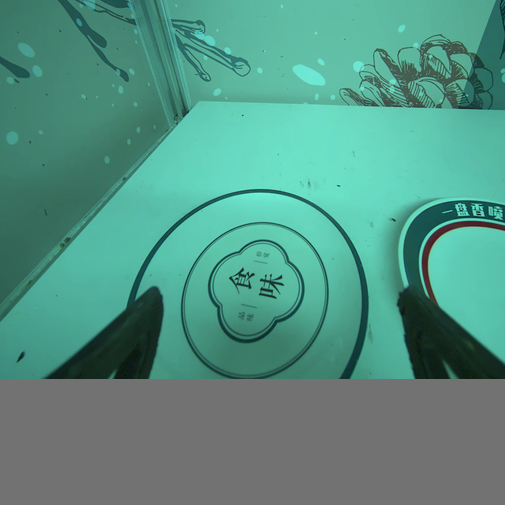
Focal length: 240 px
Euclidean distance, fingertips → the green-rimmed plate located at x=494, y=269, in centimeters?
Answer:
21.6
